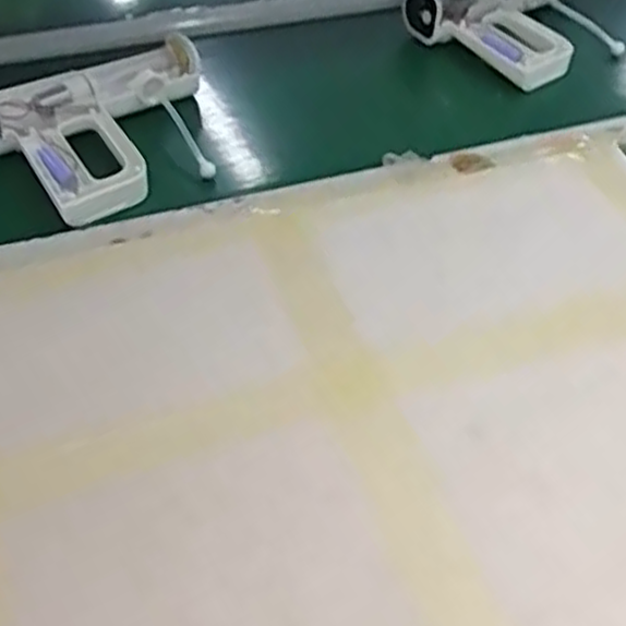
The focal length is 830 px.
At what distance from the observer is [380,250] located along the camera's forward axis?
654 millimetres

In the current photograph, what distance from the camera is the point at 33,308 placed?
591mm

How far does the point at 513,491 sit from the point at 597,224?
0.992 feet

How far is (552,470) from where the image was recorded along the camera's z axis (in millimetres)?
538

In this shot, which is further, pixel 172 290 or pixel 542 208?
pixel 542 208

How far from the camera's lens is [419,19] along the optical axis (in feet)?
3.126

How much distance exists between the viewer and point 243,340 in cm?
58.0

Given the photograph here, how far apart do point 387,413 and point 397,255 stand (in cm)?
15.4

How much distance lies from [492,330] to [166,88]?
0.423 metres

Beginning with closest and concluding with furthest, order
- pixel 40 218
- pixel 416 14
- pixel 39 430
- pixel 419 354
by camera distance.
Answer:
pixel 39 430, pixel 419 354, pixel 40 218, pixel 416 14

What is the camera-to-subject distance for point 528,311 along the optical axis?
0.652 m

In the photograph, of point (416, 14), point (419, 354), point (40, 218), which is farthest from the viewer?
point (416, 14)

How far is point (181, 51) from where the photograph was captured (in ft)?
2.763

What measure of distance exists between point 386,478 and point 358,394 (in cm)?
6.5

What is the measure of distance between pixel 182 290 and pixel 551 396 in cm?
26.9

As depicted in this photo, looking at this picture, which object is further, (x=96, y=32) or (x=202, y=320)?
(x=96, y=32)

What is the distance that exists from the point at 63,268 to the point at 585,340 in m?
0.400

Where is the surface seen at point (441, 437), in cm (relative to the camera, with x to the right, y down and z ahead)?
(8.3, 8.2, 54.5)

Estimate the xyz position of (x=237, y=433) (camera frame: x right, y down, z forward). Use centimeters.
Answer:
(-4.7, 7.4, 50.6)

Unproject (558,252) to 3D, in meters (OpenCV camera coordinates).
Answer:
(0.204, -0.050, 0.704)

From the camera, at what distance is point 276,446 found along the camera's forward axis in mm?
508

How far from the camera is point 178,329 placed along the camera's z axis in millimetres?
575

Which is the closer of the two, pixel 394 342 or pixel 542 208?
pixel 394 342
